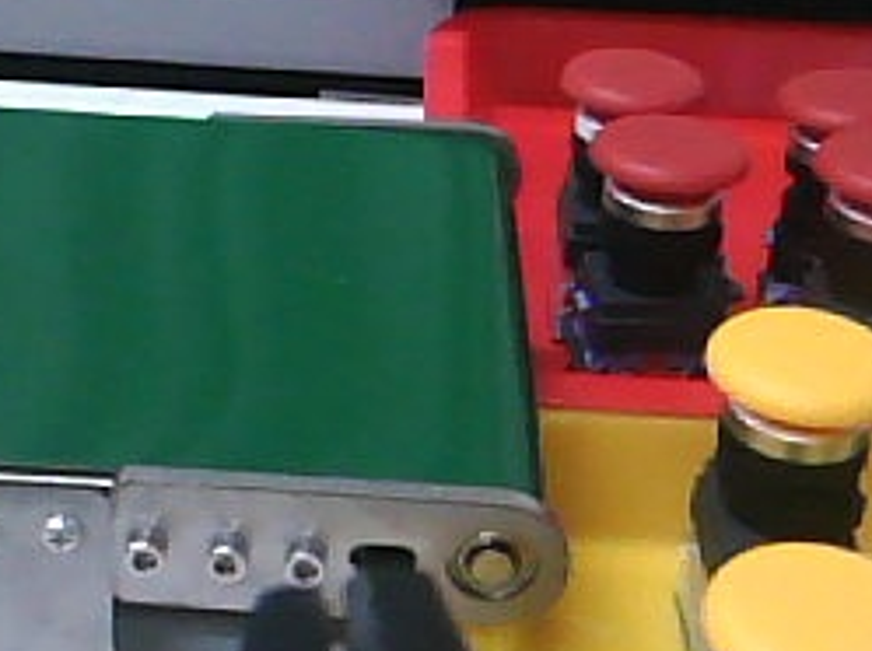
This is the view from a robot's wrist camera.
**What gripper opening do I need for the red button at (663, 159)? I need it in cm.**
Approximately 3.7 centimeters.

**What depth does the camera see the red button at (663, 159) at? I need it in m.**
Approximately 0.409 meters.

